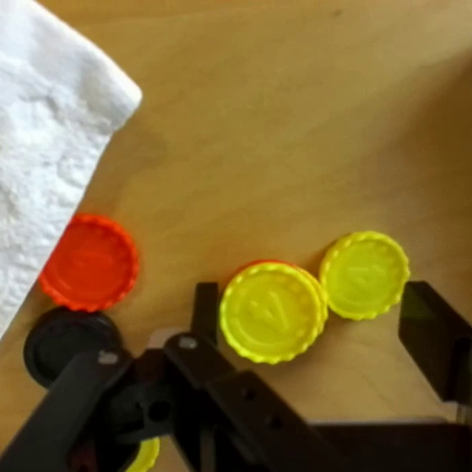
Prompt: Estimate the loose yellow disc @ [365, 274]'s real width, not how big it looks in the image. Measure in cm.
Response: 3.1 centimeters

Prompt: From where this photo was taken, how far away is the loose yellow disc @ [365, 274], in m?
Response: 0.172 meters

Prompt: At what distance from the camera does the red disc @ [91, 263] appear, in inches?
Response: 6.2 inches

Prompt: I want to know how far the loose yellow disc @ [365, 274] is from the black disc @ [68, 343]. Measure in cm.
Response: 10.3 centimeters

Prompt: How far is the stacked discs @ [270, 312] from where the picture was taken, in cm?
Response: 16.6 centimeters

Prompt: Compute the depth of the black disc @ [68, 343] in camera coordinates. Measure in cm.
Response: 16.5 centimeters

